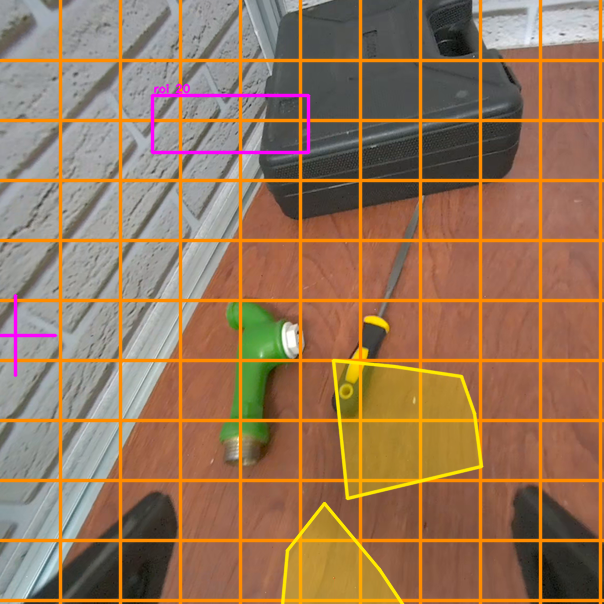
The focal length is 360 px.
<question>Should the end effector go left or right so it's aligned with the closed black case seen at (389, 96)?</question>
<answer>Right.</answer>
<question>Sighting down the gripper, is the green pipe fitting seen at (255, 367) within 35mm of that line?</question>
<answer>No.</answer>
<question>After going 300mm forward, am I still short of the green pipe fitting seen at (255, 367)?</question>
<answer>No.</answer>
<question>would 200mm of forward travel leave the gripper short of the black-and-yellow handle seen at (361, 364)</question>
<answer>No.</answer>
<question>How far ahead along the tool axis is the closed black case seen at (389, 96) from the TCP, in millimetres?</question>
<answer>232mm.</answer>
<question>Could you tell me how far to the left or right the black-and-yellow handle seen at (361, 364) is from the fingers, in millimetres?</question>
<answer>Right 9mm.</answer>
